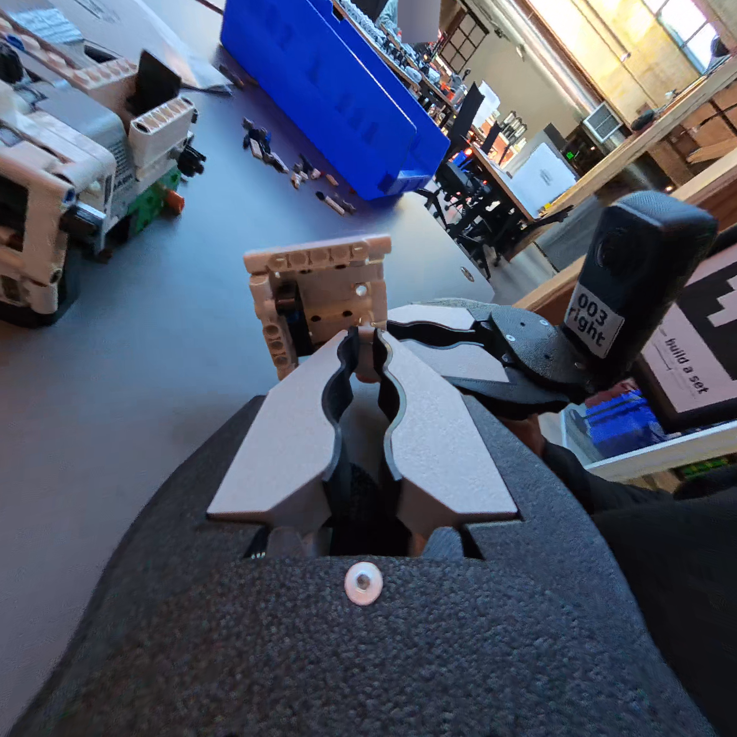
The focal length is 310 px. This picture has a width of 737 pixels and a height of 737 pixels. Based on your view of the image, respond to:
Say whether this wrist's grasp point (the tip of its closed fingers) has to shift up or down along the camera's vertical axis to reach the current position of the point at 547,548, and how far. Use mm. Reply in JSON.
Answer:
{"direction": "down", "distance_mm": 48}

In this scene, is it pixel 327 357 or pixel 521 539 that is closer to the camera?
pixel 521 539

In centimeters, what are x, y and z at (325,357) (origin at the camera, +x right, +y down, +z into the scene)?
(-1.6, -0.4, 11.4)

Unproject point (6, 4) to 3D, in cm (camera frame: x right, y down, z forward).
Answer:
(-14.2, -14.3, 12.1)

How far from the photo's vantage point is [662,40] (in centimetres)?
404.0

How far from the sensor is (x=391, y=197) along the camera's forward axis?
501mm

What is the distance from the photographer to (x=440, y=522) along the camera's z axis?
0.215 ft

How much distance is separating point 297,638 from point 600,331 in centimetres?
20.1

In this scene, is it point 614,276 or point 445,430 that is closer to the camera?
point 445,430

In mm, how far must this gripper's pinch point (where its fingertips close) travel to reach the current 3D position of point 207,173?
209

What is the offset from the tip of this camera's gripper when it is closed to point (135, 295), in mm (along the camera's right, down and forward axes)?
(-119, -23, 5)

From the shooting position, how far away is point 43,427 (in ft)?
0.368

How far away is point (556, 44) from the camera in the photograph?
184.45 inches

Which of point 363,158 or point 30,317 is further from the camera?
point 363,158

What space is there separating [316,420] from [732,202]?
2.672 feet

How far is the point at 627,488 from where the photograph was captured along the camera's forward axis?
0.282m

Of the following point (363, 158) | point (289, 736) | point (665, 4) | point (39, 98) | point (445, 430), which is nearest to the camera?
point (289, 736)

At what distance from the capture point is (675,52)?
401.2cm

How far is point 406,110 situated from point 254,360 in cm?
54.4

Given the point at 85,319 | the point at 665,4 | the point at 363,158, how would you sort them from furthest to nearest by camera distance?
the point at 665,4 > the point at 363,158 > the point at 85,319

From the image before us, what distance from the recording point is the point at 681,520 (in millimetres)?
198

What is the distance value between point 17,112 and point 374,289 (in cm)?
13.1

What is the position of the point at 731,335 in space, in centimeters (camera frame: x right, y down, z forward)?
(48.9, -4.4, 41.6)

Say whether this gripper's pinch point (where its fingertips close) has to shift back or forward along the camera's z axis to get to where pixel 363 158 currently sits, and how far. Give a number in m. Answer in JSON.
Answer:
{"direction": "forward", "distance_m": 0.236}

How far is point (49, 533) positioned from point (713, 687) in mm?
280

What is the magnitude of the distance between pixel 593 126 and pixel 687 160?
146.9 centimetres

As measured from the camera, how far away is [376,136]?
14.48 inches
